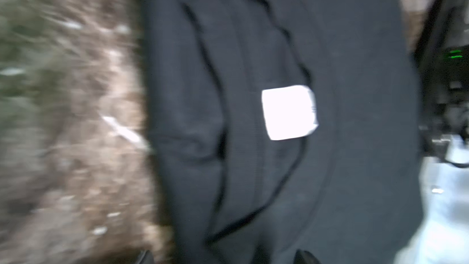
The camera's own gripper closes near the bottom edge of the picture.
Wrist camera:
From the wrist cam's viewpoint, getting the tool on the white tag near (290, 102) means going up.
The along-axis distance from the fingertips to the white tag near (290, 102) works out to 55 mm.
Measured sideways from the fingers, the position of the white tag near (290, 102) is 41 mm right.
